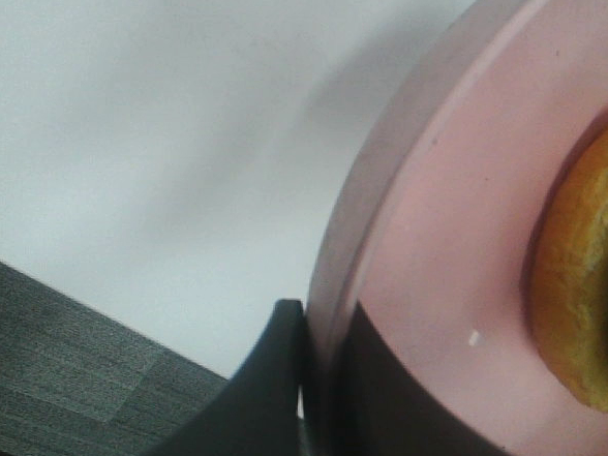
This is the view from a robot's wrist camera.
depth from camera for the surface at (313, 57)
Roughly 224 millimeters from the viewpoint.
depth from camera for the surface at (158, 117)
Roughly 203 millimeters from the viewpoint.
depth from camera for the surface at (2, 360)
Roughly 972 millimeters from the viewpoint.
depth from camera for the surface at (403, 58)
Roughly 244 millimeters from the viewpoint.
